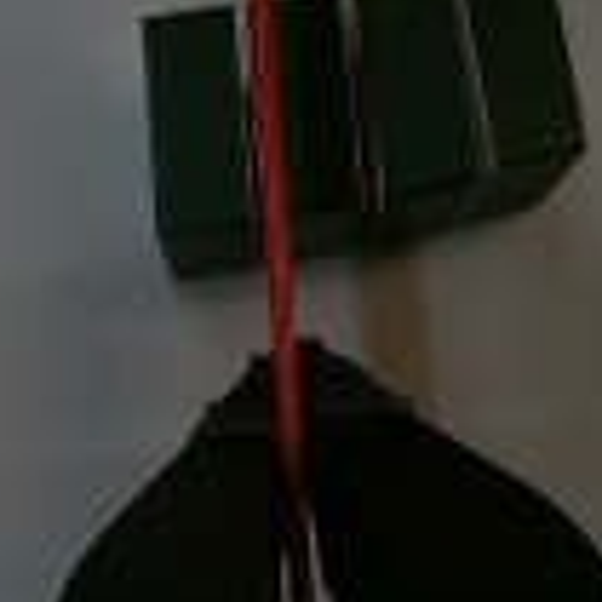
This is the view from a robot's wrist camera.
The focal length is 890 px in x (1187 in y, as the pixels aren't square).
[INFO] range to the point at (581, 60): 21.2 cm
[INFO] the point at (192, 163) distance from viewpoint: 17.4 cm
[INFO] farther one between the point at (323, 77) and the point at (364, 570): the point at (323, 77)
